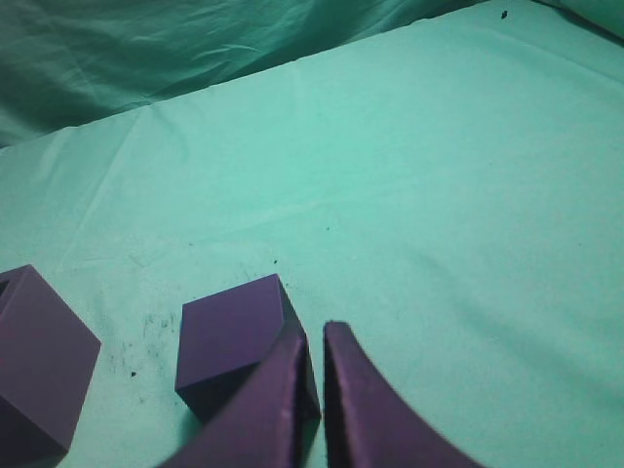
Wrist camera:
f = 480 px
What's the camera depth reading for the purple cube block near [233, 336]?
222 mm
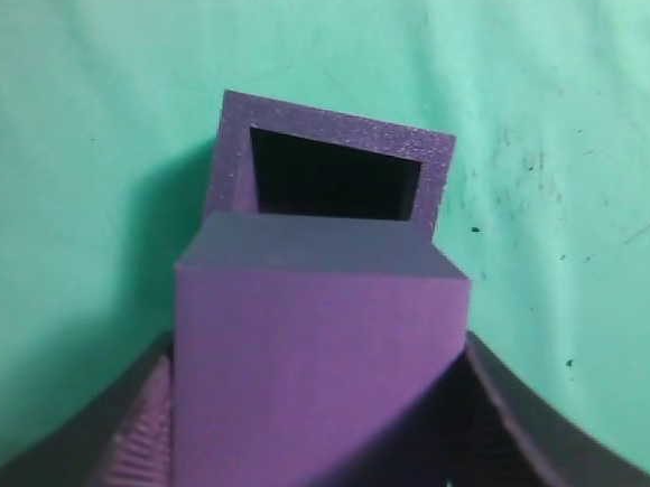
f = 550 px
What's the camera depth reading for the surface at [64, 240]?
280 mm
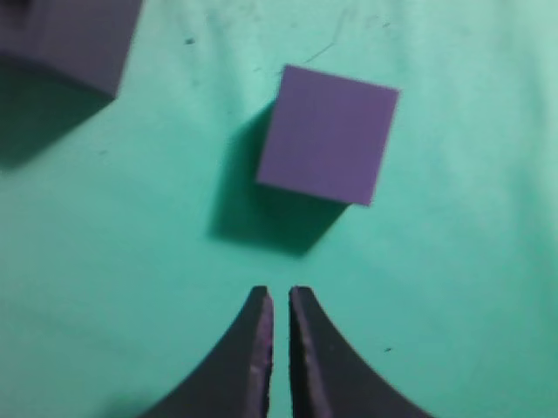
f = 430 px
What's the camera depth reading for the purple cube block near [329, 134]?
191 mm
